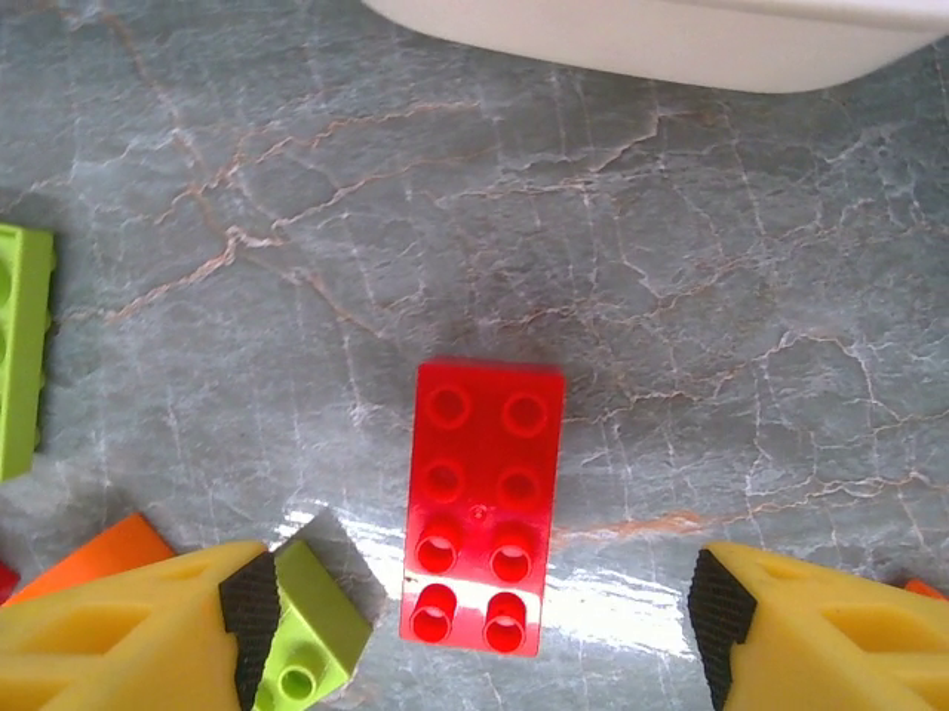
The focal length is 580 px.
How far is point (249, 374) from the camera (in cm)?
14.8
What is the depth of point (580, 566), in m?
0.144
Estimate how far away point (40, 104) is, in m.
0.146
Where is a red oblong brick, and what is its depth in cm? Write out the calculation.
Position in the image: (487, 502)
Edge pixels: (465, 648), (493, 363)
Size in pixels = sqrt((493 - 465)^2 + (648 - 363)^2) = 286 px
Real size: about 6.4 cm
Depth = focal length * real size / size in pixels = 580 * 6.4 / 286 = 13.0 cm
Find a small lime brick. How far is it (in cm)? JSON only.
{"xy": [304, 637], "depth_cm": 13.2}
